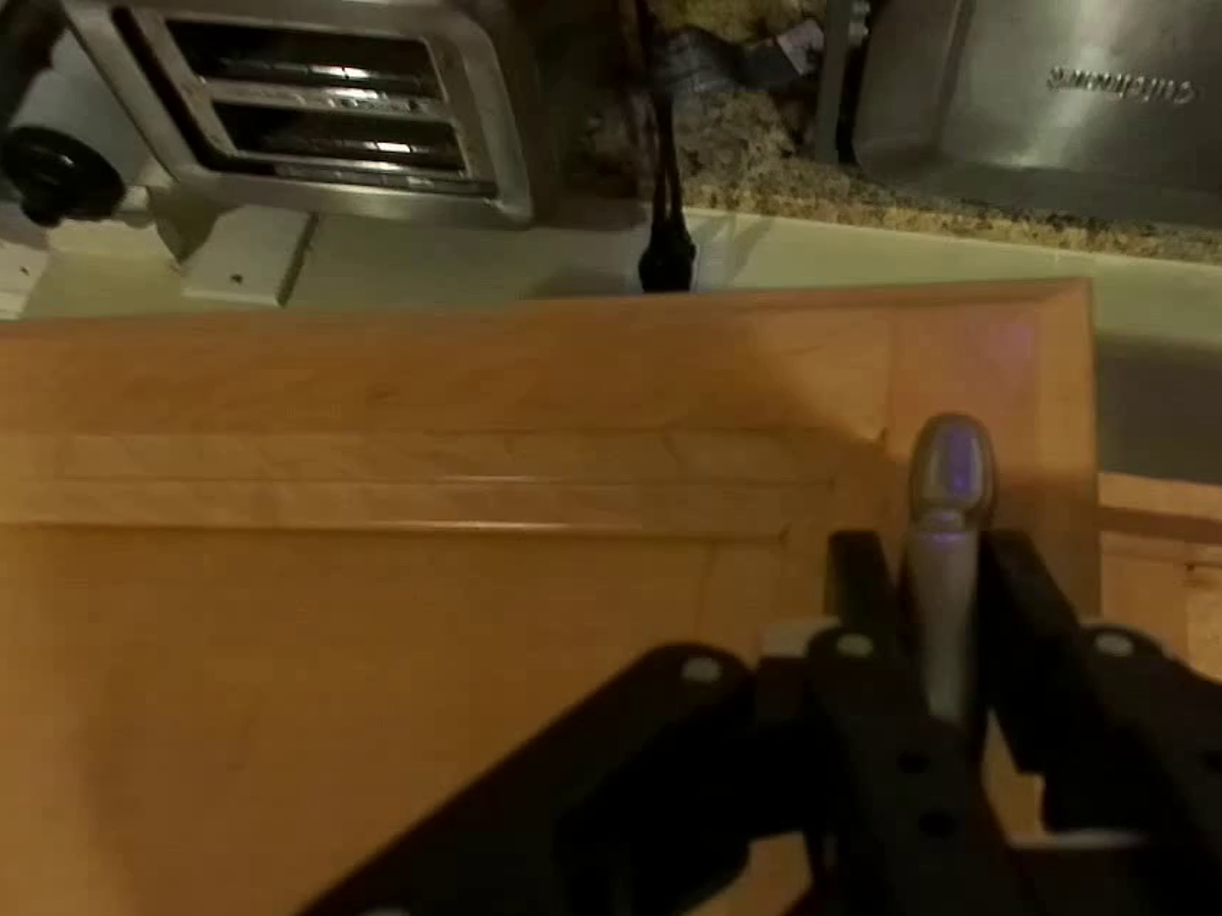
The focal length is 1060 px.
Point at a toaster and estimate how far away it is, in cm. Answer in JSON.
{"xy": [326, 106], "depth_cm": 61.5}
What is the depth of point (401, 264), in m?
0.75
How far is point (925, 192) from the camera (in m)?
0.68
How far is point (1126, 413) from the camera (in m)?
0.70
